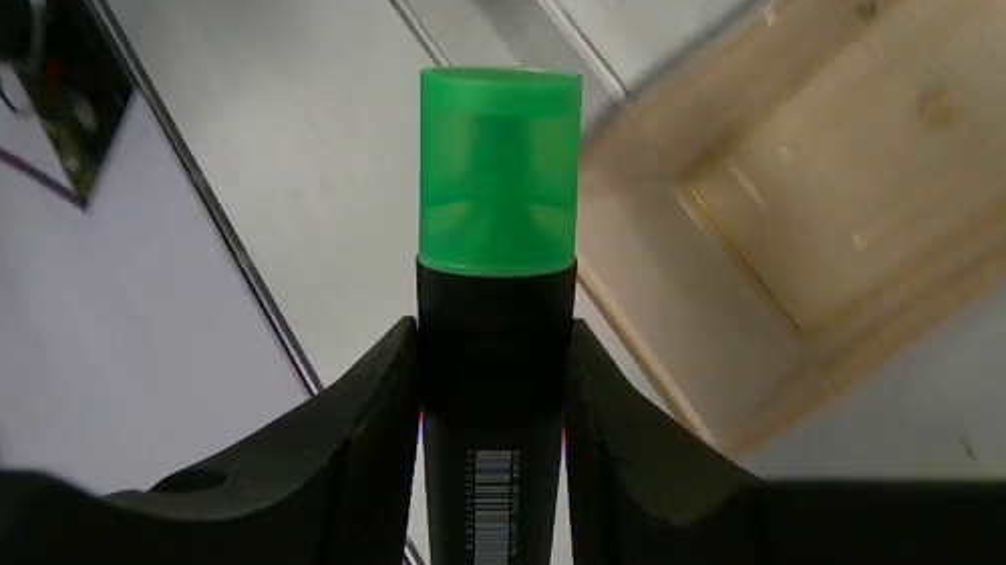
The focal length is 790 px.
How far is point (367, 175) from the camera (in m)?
0.341
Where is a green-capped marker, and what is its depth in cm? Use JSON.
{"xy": [499, 125], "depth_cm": 11.5}
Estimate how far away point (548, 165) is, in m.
0.120
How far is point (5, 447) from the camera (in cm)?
71.0
